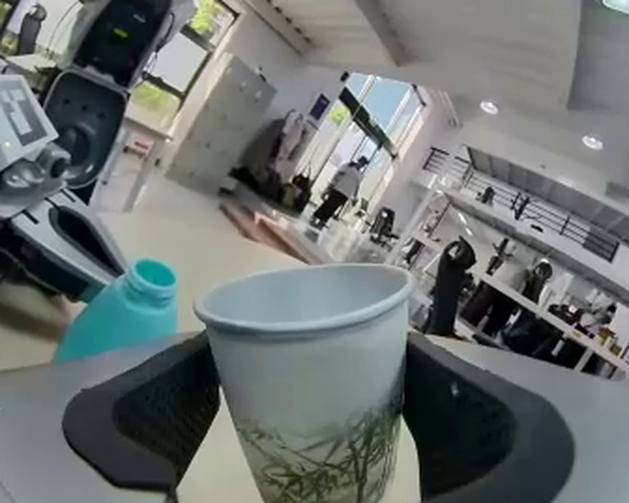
Q1. Tell me the distance from the viewpoint to the spot at pixel column 457, row 43. A rough figure will do. Spell it out.
A1. Two hundred fifteen centimetres.

Q2. How far is the spot at pixel column 349, row 337 from the spot at pixel column 536, row 191? A rough figure will do. Spell it out.
A2. Two hundred seventy centimetres.

Q3. Does the gap between the lens and the spot at pixel column 214, row 126 exceed 200 centimetres?
A3. Yes.

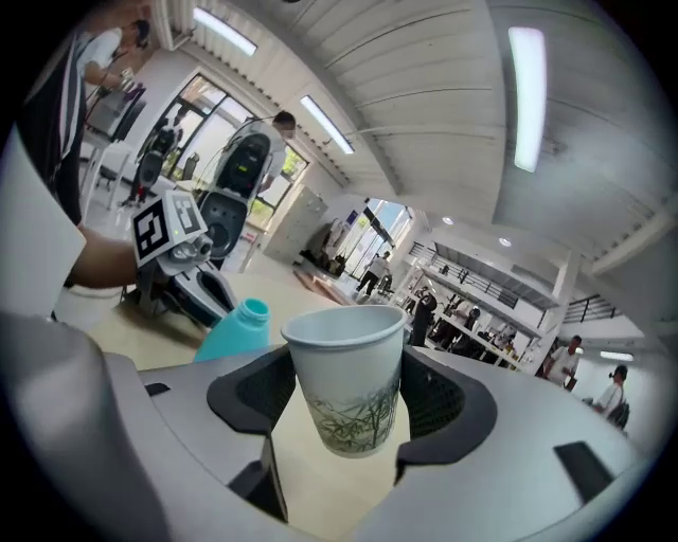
Q4. Tell me the distance from the viewpoint to the spot at pixel column 481, row 166. A rough figure will do. Spell it out.
A4. One hundred forty-five centimetres.

Q5. How far is the spot at pixel column 278, row 188 from the spot at pixel column 317, row 175? A rough figure will do. Spell it out.
A5. One hundred ten centimetres.

Q6. Does the gap between the lens and the spot at pixel column 278, row 188 exceed 200 centimetres?
A6. Yes.

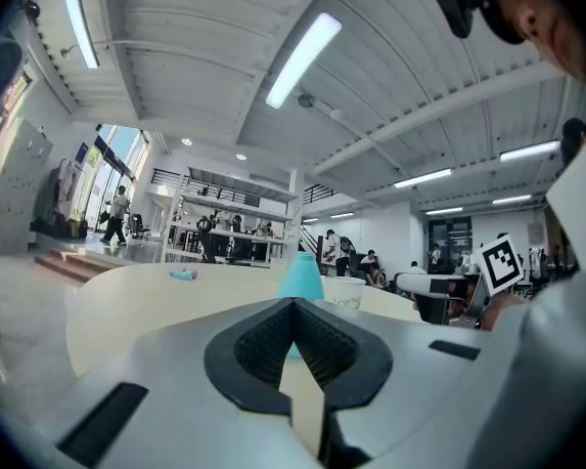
Q7. Tell me the distance from the viewpoint to the spot at pixel column 283, row 82. A rough figure will do. Spell it out.
A7. One hundred sixteen centimetres.

Q8. How far is the spot at pixel column 318, row 150 from the spot at pixel column 316, row 123? A rough figure will do. Spell it out.
A8. Seventy-two centimetres.

Q9. Does the gap between the lens and the spot at pixel column 318, row 150 exceed 130 centimetres?
A9. Yes.

